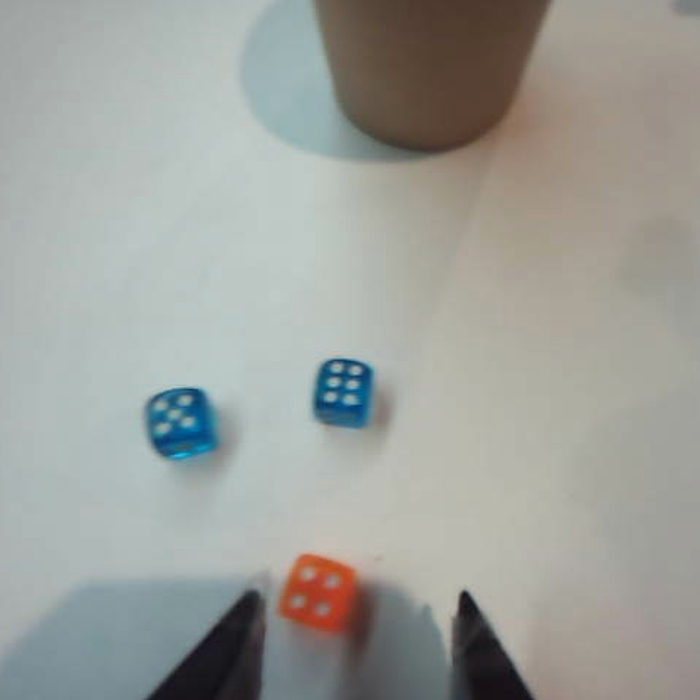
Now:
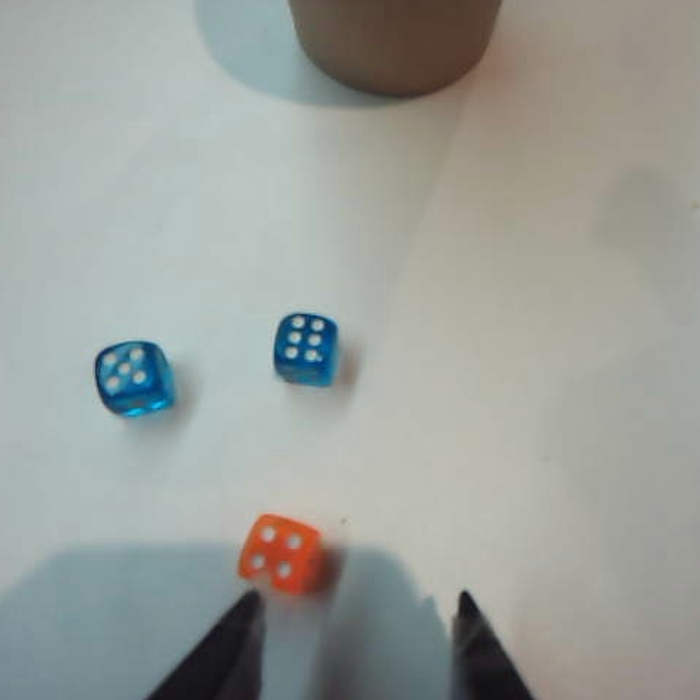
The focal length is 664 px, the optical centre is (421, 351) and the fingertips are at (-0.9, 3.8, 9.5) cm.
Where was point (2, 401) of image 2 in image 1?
[56, 446]
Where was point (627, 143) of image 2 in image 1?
[648, 191]
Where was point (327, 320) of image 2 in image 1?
[364, 365]
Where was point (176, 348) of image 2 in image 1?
[221, 394]
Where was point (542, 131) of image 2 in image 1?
[566, 182]
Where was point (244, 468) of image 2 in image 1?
[283, 509]
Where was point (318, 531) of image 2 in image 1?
[354, 569]
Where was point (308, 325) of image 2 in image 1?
[347, 370]
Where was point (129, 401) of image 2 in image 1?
[176, 445]
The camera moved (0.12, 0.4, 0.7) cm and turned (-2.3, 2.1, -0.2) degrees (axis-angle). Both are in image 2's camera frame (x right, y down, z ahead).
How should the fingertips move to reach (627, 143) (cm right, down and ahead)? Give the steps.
Same point in image 1: (648, 191)
Lens distortion: small
Without the rotation = (648, 191) rotated by (2.3, -2.1, 0.2) degrees = (624, 165)
Parallax in y = 165 - 143 = 22 px
Pixels from centre = 165 - 351 = -186 px
Depth = (focal length * move down - pixels from centre * move ahead) / parallax = (664 * 0.4 - (-186) * 0.7) / 22 = (265.6 - (-130.2)) / 22 = 395.8 / 22 = 18.0 cm
Right of the camera = (x - centre x) * depth / focal length = (627 - 421) * 18.0 / 664 = 5.6 cm
Down from the camera = (y - centre y) * depth / focal length = (143 - 351) * 18.0 / 664 = -5.6 cm
From the fingertips = (right, down, depth) - fingertips = (5.6, -5.6, 18.0) - (-0.9, 3.8, 9.5) = (6.5, -9.4, 8.5) cm
Would closing now pinch that exact spot? no
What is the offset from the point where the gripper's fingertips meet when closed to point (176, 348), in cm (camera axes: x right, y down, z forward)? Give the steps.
Same point in image 1: (221, 394)
Lens distortion: small
Without the rotation = (221, 394) rotated by (2.3, -2.1, 0.2) degrees = (194, 367)
Parallax in y = 367 - 348 = 19 px
Pixels from centre = 367 - 351 = 16 px
Depth = (focal length * move down - pixels from centre * move ahead) / parallax = (664 * 0.4 - 16 * 0.7) / 19 = (265.6 - 11.2) / 19 = 254.4 / 19 = 13.4 cm
Right of the camera = (x - centre x) * depth / focal length = (176 - 421) * 13.4 / 664 = -4.9 cm
Down from the camera = (y - centre y) * depth / focal length = (348 - 351) * 13.4 / 664 = -0.1 cm
From the fingertips = (right, down, depth) - fingertips = (-4.9, -0.1, 13.4) - (-0.9, 3.8, 9.5) = (-4.0, -3.9, 3.9) cm
Would closing now pinch that exact spot? no
